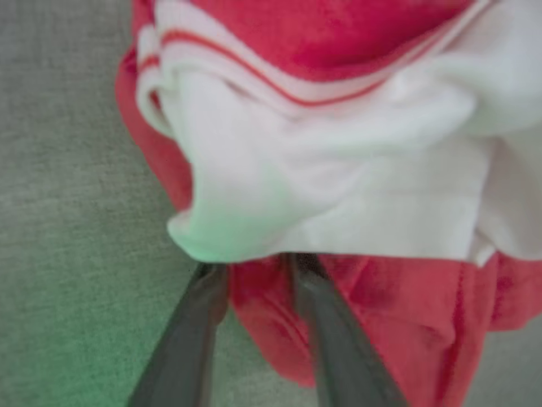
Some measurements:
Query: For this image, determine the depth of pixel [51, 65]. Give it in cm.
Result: 7.8 centimeters.
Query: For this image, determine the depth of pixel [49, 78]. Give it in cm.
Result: 7.8 centimeters.
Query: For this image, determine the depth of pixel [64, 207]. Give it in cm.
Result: 8.1 centimeters.
